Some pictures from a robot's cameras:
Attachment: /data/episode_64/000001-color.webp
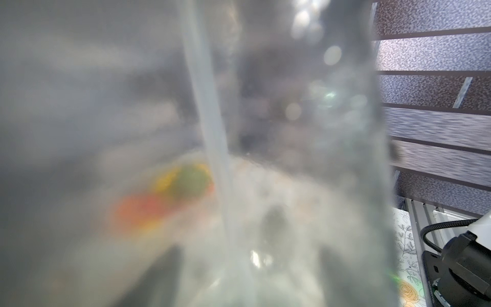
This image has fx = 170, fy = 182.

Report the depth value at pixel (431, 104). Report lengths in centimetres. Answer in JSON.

{"answer_cm": 47.1}

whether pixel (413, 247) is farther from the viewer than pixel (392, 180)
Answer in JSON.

{"answer": false}

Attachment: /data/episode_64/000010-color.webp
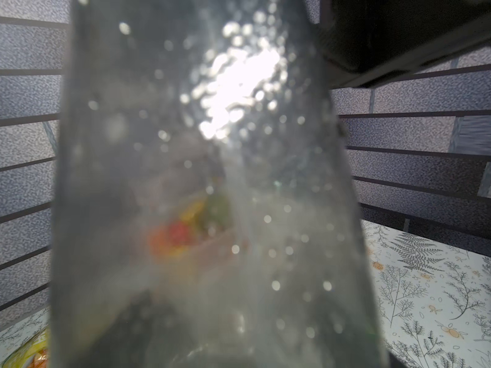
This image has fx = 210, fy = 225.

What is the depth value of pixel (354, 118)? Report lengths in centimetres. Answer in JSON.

{"answer_cm": 65.4}

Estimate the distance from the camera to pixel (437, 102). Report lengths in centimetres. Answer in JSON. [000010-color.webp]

{"answer_cm": 52.3}

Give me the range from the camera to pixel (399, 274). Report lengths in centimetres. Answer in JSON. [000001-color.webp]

{"answer_cm": 36.2}

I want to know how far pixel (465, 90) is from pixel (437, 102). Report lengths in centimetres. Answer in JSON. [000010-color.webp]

{"answer_cm": 4.6}

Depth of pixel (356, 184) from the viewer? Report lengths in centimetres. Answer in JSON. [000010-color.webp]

{"answer_cm": 70.8}

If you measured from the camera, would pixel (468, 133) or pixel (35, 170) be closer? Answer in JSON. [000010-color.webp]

{"answer": "pixel (35, 170)"}

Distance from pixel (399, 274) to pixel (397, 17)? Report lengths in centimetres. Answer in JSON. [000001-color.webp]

{"answer_cm": 58.8}

